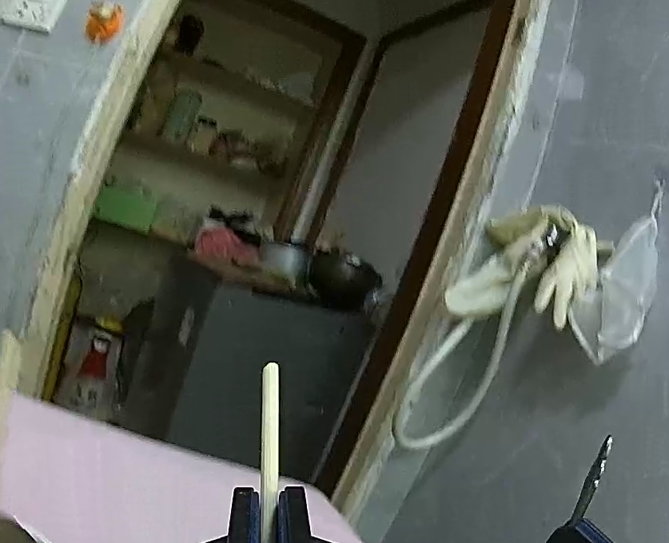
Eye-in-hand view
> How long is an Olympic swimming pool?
50 metres.
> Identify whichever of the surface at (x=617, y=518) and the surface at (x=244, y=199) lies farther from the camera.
the surface at (x=244, y=199)
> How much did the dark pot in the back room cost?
Can't tell from the photo.
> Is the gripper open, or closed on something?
Closed on a thin stick.
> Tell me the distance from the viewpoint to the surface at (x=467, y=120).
108.0 centimeters
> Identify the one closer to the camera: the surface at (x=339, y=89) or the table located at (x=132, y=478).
the table located at (x=132, y=478)
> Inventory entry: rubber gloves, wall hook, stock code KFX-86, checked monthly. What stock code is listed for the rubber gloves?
The stock code listed for the rubber gloves is KFX-86.
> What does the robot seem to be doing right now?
Holding up a thin, pale stick.
